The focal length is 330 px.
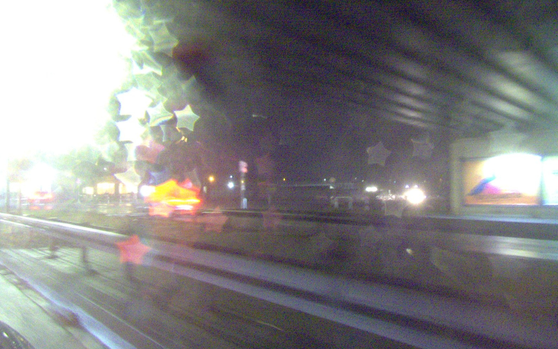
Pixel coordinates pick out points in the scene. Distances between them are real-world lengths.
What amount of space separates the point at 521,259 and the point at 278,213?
15490 millimetres

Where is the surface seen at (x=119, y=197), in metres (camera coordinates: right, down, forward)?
(-22.80, 3.24, 47.28)

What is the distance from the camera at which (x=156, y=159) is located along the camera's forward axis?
161 ft

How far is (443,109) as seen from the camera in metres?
14.4

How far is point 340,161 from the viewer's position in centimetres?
2981

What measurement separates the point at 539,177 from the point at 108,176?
175ft

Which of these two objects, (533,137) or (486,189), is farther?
(486,189)

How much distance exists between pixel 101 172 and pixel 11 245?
49453 millimetres

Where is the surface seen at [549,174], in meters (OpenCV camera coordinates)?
(14.32, 0.01, 17.27)

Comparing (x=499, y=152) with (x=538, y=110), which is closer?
(x=538, y=110)

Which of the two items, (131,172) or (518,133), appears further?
(131,172)

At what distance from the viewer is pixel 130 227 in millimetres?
13613

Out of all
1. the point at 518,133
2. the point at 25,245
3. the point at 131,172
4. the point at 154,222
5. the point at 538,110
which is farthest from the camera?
the point at 131,172

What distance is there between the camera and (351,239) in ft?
35.0

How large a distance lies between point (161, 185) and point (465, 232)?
153 ft

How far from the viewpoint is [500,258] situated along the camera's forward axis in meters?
18.4

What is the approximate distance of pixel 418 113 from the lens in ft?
49.4

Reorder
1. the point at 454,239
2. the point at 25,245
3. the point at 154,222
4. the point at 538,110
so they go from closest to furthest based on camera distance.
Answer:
the point at 25,245 → the point at 454,239 → the point at 154,222 → the point at 538,110

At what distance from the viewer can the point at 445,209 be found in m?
21.6

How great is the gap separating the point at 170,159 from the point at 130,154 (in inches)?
250

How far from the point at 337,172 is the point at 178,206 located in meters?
16.3

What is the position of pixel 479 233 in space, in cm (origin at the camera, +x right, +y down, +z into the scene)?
(420, 119, 683)

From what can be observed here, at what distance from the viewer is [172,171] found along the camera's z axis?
165 feet
